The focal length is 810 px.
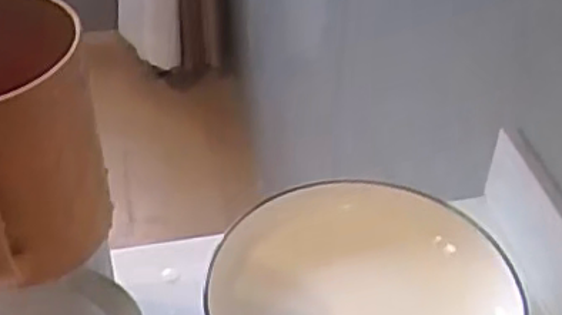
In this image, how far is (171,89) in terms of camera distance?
1.953 m

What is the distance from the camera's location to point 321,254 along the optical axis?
1.589 feet

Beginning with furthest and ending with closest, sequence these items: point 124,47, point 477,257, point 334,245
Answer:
1. point 124,47
2. point 334,245
3. point 477,257

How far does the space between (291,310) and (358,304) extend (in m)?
0.038

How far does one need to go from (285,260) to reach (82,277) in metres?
0.146

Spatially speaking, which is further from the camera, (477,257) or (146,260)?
(146,260)

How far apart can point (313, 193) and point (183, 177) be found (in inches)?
59.92

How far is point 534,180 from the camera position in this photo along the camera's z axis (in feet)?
1.702

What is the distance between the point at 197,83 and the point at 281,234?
59.58 inches

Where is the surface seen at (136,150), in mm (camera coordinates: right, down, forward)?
(-350, -17, 1949)

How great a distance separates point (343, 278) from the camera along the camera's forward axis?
18.32 inches

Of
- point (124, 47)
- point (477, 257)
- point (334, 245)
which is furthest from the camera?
point (124, 47)

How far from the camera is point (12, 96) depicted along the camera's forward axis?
295 millimetres

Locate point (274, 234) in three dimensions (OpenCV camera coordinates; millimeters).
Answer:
(-4, 47, 497)

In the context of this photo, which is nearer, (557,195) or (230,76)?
(557,195)

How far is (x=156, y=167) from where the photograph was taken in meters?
1.990

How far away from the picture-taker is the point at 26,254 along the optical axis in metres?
0.346

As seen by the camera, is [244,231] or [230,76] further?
[230,76]

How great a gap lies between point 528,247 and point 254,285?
7.31 inches

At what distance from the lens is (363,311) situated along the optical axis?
1.462ft

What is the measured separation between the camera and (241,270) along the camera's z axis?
483mm

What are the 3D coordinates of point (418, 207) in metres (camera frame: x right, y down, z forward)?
(0.080, 0.029, 0.477)
